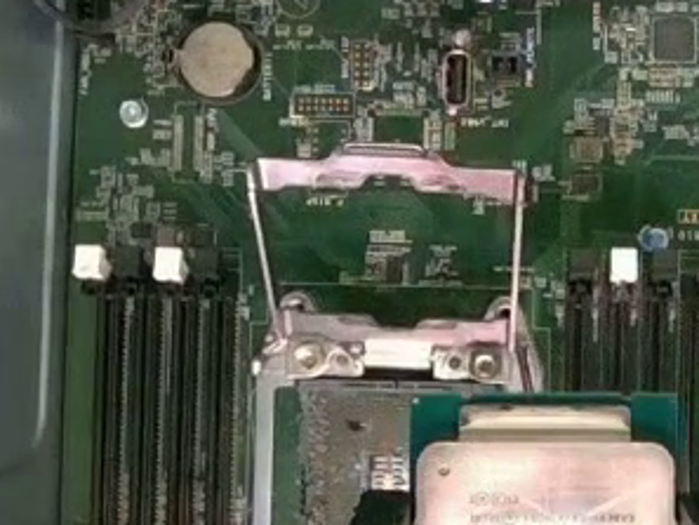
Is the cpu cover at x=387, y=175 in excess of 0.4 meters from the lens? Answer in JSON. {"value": false}
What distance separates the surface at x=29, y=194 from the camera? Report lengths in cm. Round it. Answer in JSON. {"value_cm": 25}
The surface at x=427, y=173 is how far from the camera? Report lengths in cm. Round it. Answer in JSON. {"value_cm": 24}
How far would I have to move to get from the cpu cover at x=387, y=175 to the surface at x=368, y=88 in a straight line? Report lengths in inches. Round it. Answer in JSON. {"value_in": 1}
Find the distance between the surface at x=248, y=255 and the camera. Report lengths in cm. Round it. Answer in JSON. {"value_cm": 26}
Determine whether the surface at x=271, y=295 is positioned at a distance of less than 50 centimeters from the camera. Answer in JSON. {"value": true}
